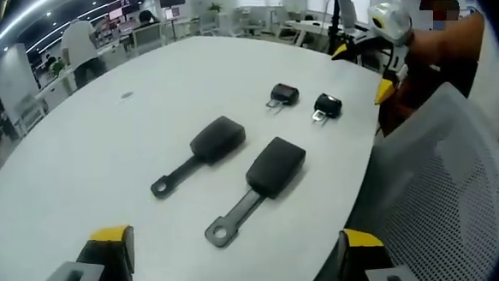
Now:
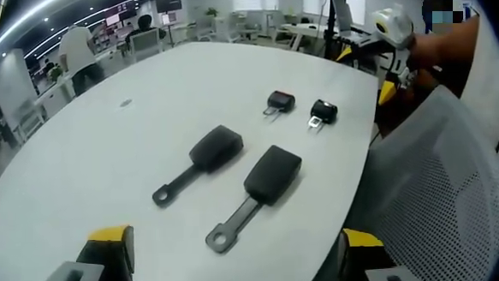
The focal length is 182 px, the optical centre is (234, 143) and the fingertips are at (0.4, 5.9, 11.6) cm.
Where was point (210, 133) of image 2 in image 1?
[212, 124]
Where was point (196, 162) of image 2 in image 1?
[197, 153]
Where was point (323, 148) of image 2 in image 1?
[327, 142]
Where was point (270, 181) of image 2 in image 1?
[273, 174]
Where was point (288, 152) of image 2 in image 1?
[292, 145]
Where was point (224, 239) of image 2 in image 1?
[225, 233]
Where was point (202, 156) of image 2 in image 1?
[203, 147]
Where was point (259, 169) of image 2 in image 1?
[262, 161]
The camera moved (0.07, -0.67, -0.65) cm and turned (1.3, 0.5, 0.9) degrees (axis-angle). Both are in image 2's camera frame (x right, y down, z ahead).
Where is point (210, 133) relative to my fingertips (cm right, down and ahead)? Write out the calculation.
Match in image 1: (212, 124)
Lens distortion: small
With the camera's turn undone = (212, 124) rotated by (-1.3, -0.5, -0.9) degrees = (210, 129)
Disparity in y = 129 - 133 = -4 px, too small to triangulate
Depth ~ 27.1 cm
Right of the camera = (x - centre x) * depth / focal length = (210 - 234) * 27.1 / 182 = -3.6 cm
Down from the camera = (y - centre y) * depth / focal length = (133 - 143) * 27.1 / 182 = -1.5 cm
From the fingertips = (right, down, depth) - fingertips = (-3.6, -1.5, 27.1) - (0.4, 5.9, 11.6) = (-4.0, -7.4, 15.5) cm
Is that point where the fingertips would close? no
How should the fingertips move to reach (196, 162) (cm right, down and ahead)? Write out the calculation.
Match in image 1: (197, 153)
Lens distortion: small
With the camera's turn undone = (197, 153) rotated by (-1.3, -0.5, -0.9) degrees = (195, 158)
Disparity in y = 158 - 162 = -4 px, too small to triangulate
Depth ~ 25.0 cm
Right of the camera = (x - centre x) * depth / focal length = (196 - 234) * 25.0 / 182 = -5.2 cm
Down from the camera = (y - centre y) * depth / focal length = (162 - 143) * 25.0 / 182 = 2.6 cm
From the fingertips = (right, down, depth) - fingertips = (-5.2, 2.6, 25.0) - (0.4, 5.9, 11.6) = (-5.6, -3.3, 13.4) cm
Is that point where the fingertips would close? no
